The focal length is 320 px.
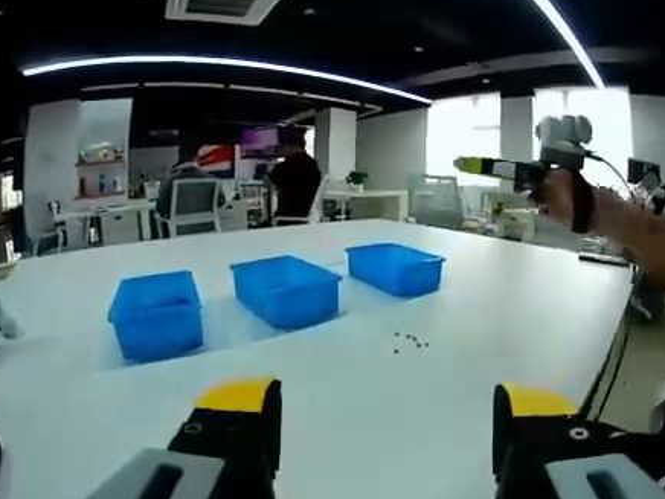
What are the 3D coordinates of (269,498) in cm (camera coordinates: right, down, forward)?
(-2.0, 6.7, 6.7)

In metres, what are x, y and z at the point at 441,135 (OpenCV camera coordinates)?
(1.737, -1.865, 4.781)

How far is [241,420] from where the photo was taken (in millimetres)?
83

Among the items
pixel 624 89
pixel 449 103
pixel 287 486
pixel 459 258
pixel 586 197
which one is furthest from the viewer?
pixel 449 103

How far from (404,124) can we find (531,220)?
11.809 feet

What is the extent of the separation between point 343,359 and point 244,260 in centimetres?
47.5

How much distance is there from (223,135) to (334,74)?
2094mm

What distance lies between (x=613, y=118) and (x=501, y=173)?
4.71 m

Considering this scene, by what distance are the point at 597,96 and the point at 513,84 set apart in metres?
1.36

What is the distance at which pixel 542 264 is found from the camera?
655 millimetres

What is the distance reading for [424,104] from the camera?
4.78 m

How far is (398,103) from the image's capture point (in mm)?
4931

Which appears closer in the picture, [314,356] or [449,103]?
[314,356]

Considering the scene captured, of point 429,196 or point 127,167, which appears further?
point 127,167

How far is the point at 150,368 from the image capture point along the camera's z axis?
11.72 inches

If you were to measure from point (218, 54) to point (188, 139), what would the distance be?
1.81 meters

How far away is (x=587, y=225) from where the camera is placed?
30.7 centimetres

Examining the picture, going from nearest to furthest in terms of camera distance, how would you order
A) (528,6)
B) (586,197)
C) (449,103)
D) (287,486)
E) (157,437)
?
(287,486) → (157,437) → (586,197) → (528,6) → (449,103)

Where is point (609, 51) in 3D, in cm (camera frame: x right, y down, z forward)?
(303.9, -227.9, 207.5)

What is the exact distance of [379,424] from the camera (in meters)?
0.23

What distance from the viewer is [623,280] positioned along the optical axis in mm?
502

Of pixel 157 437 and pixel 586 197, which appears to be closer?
pixel 157 437

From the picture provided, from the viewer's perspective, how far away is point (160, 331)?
12.87 inches
